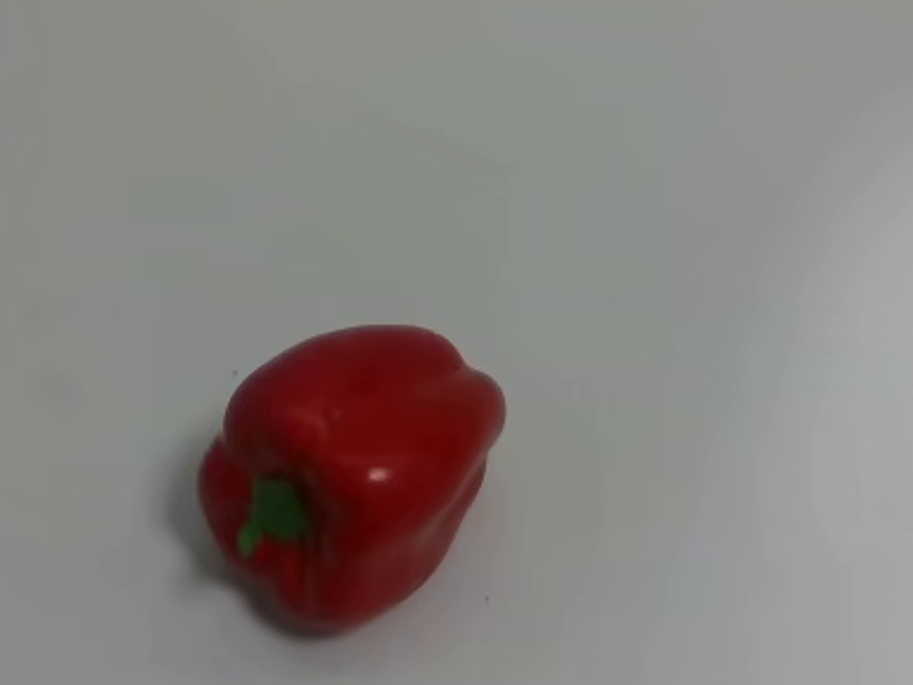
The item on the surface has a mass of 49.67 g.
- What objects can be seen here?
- One red bell pepper
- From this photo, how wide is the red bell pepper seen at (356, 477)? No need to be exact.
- It's about 9cm across.
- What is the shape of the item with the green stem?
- It is rounded and blocky, with bulging lobes.
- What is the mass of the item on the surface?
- Its mass is 49.67 g.
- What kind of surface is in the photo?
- It is a plain, smooth, pale grey or white surface.
